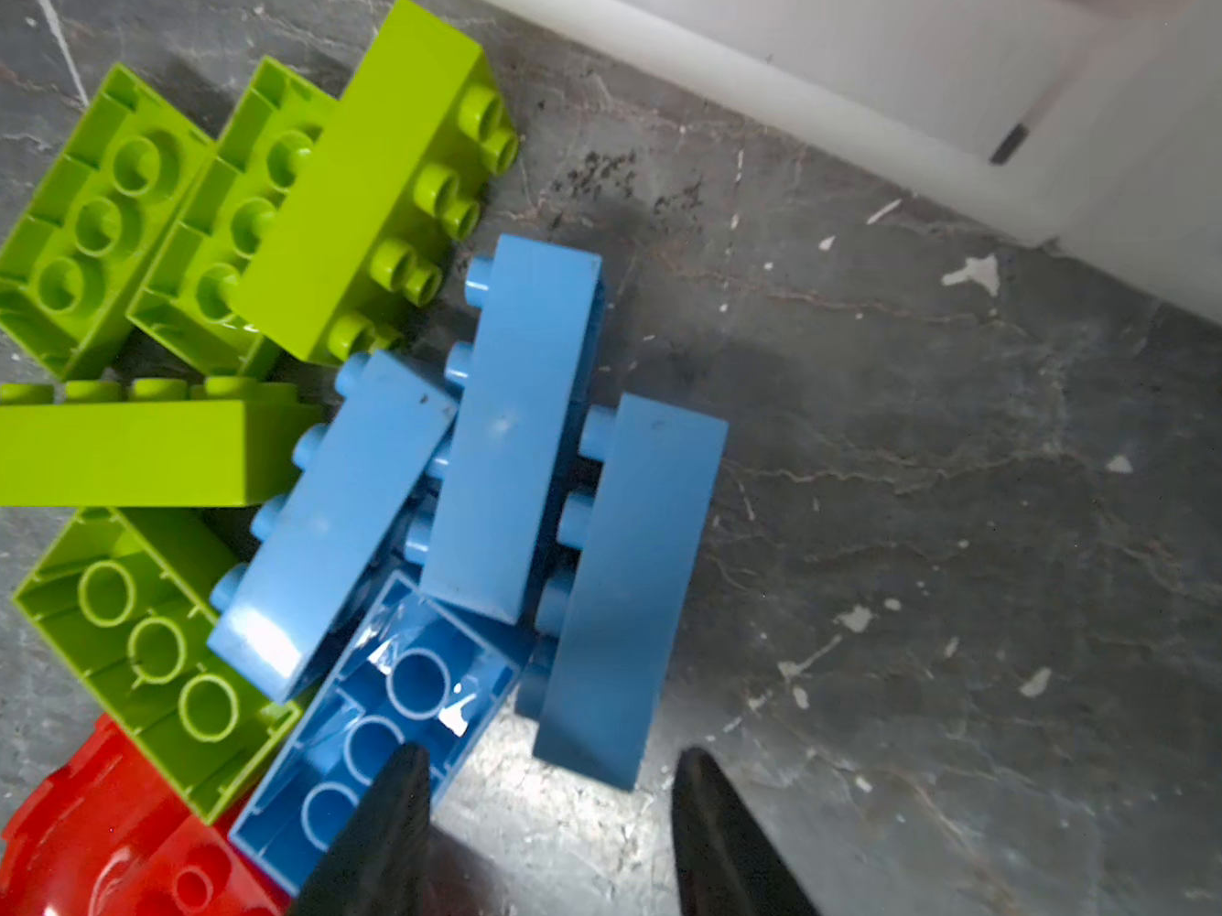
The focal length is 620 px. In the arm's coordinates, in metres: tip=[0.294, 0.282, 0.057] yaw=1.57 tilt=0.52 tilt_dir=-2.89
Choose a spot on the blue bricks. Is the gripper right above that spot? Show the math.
Blue bricks: pixel (521, 445)
Spot straight below the gripper: (564, 726)
Offset right in the image ≈ -0.008 m
Offset up in the image ≈ 0.047 m
Image right, in the arm's axes = (cos(yaw), sin(yaw)) = (cos(1.57), sin(1.57)) = (0.001, 1.000)
Image up, in the arm's axes = (-sin(yaw), cos(yaw)) = (-1.000, 0.001)
Move = offset right × image right + offset up × image up = -0.008 × (0.001, 1.000) + 0.047 × (-1.000, 0.001) = (-0.047, -0.008) m
Target = tip + move = (0.294, 0.282) + (-0.047, -0.008) = (0.247, 0.274) m
Length of the move = √((-0.047)² + (-0.008)²) = 0.048 m
Lined up (within 0.02 m)? 0.048 ≥ 0.02, so no
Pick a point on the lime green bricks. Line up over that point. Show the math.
Lime green bricks: pixel (367, 178)
Spot straight below the gripper: (564, 726)
Offset right in the image ≈ -0.036 m
Offset up in the image ≈ 0.094 m
Image right, in the arm's axes = (cos(yaw), sin(yaw)) = (cos(1.57), sin(1.57)) = (0.001, 1.000)
Image up, in the arm's axes = (-sin(yaw), cos(yaw)) = (-1.000, 0.001)
Move = offset right × image right + offset up × image up = -0.036 × (0.001, 1.000) + 0.094 × (-1.000, 0.001) = (-0.094, -0.036) m
Target = tip + move = (0.294, 0.282) + (-0.094, -0.036) = (0.200, 0.246) m
Length of the move = √((-0.094)² + (-0.036)²) = 0.101 m
Lined up to begin with (within 0.02 m)? 0.101 ≥ 0.02, so no
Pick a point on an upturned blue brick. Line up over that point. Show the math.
Upturned blue brick: pixel (367, 712)
Spot straight below the gripper: (564, 726)
Offset right in the image ≈ -0.042 m
Offset up in the image ≈ -0.004 m
Image right, in the arm's axes = (cos(yaw), sin(yaw)) = (cos(1.57), sin(1.57)) = (0.001, 1.000)
Image up, in the arm's axes = (-sin(yaw), cos(yaw)) = (-1.000, 0.001)
Move = offset right × image right + offset up × image up = -0.042 × (0.001, 1.000) + (-0.004) × (-1.000, 0.001) = (0.004, -0.042) m
Target = tip + move = (0.294, 0.282) + (0.004, -0.042) = (0.298, 0.240) m
Length of the move = √(0.004² + (-0.042)²) = 0.042 m
Lined up to begin with (within 0.02 m)? 0.042 ≥ 0.02, so no
